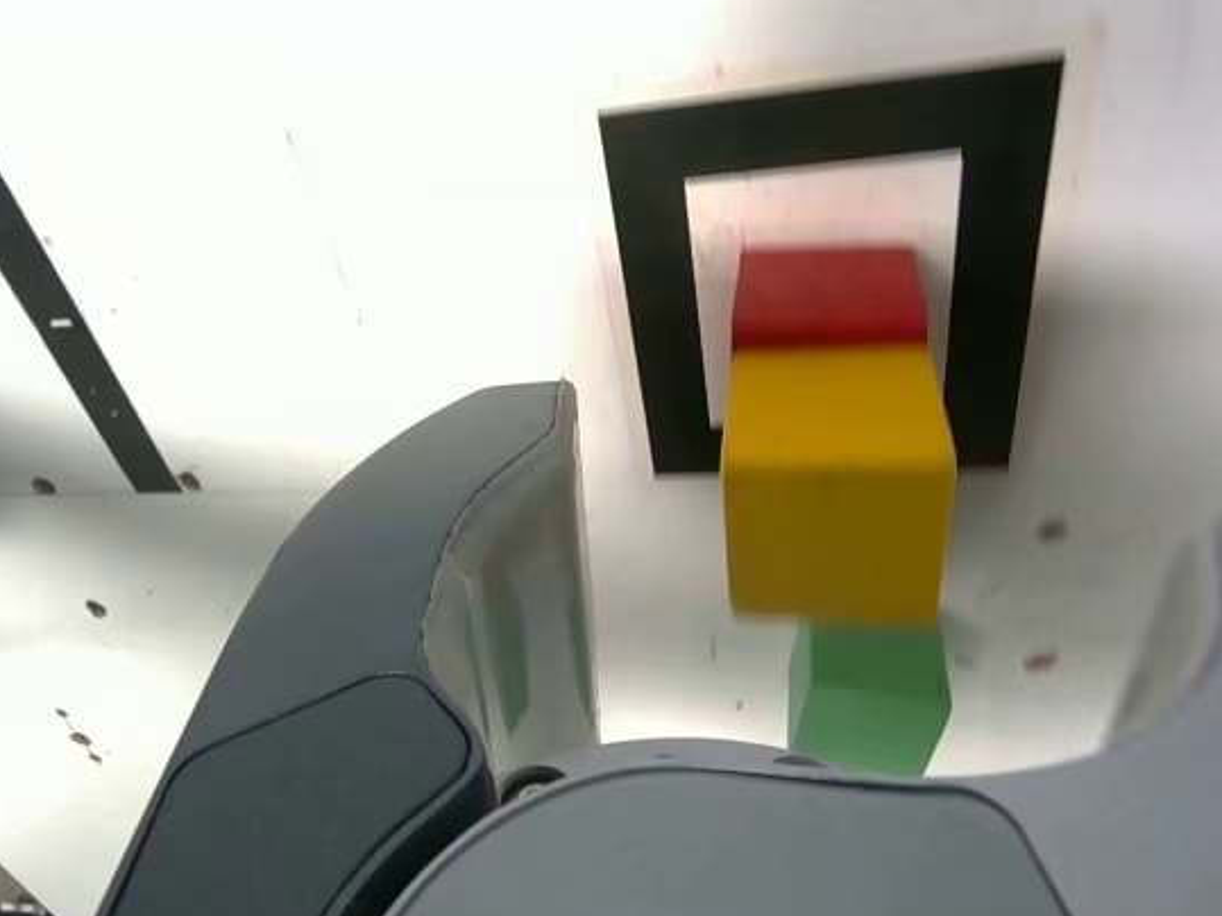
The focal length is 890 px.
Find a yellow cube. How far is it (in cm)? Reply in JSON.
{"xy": [837, 465], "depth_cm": 15.8}
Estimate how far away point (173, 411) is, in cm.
28.9
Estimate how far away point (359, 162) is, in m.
0.22
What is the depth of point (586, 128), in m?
0.21
